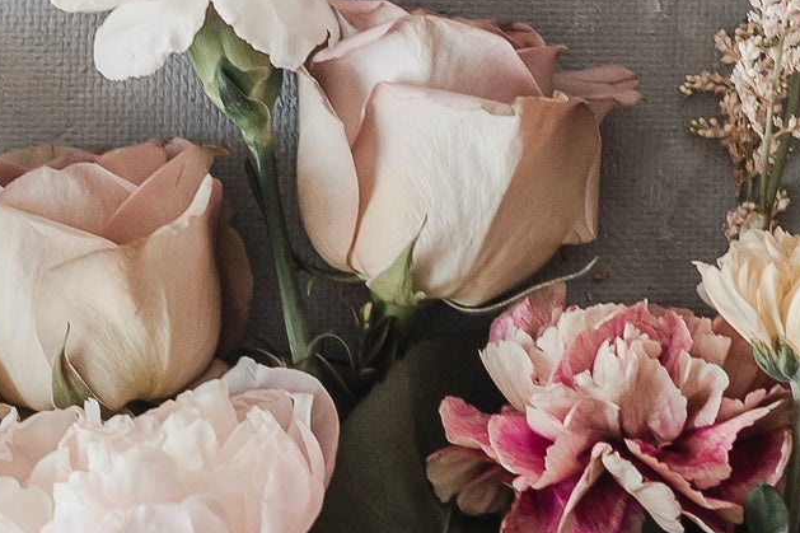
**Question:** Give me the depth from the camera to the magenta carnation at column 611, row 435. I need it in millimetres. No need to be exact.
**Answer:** about 417 mm

